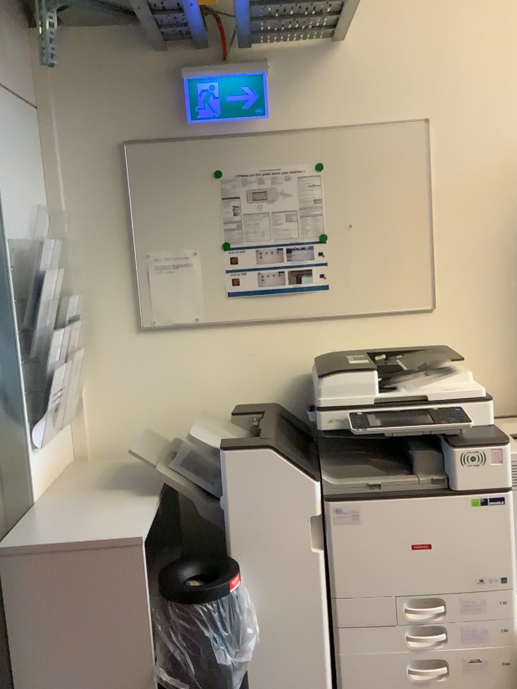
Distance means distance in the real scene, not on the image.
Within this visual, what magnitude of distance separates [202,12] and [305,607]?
196cm

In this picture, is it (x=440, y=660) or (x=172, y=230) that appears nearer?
(x=440, y=660)

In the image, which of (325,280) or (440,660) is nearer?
(440,660)

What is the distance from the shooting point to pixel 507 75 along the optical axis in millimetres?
2712

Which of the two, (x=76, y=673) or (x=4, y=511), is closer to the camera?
(x=76, y=673)

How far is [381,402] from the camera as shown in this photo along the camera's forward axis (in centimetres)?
235

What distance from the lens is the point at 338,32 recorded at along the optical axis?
2.53 m

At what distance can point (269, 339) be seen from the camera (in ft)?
9.38

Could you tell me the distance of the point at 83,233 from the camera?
2.81 m

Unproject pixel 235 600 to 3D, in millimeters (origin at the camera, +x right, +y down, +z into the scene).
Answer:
(-67, 761, 2122)

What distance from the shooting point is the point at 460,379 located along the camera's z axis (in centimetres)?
251

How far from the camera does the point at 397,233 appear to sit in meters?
2.79

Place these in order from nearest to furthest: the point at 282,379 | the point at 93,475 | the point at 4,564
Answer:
the point at 4,564, the point at 93,475, the point at 282,379

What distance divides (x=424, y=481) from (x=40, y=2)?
205 centimetres

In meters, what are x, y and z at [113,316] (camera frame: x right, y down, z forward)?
(-0.59, -0.11, 2.85)

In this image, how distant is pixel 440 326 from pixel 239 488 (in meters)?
1.13

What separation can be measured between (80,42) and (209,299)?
1121 millimetres

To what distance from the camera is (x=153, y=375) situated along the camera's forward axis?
2885 millimetres

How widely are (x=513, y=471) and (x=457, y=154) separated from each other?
1236 millimetres

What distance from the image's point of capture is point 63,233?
2.78 metres

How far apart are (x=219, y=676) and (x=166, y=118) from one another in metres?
1.99

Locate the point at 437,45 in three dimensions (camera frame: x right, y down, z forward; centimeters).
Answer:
(70, -116, 270)

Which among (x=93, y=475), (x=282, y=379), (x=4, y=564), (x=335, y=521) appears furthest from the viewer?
(x=282, y=379)
